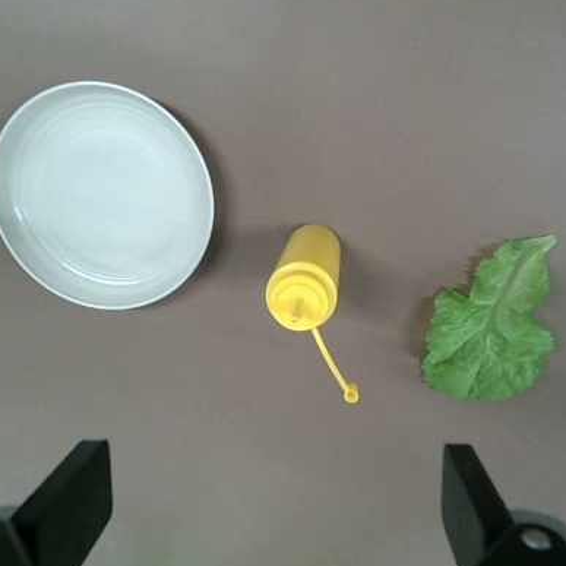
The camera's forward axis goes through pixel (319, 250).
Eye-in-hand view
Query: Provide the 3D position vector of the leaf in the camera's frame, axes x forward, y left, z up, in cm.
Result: (50.1, -14.8, -8.3)
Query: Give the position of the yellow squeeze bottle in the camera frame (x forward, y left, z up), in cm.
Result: (36.5, 1.0, -1.8)
